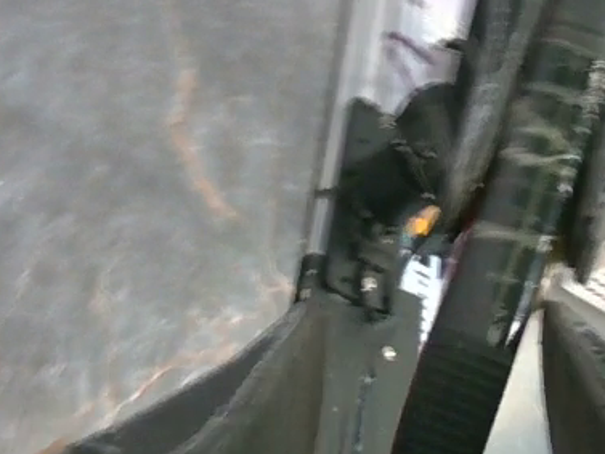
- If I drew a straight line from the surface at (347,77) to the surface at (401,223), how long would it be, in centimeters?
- 15.6 centimeters
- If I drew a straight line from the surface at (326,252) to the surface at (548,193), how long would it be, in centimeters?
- 40.6 centimeters
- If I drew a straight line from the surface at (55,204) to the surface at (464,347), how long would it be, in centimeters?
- 36.1 centimeters
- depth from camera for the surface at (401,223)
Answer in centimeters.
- 56.3 centimeters
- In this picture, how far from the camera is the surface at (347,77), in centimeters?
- 63.5 centimeters
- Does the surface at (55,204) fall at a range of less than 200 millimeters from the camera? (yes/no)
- no
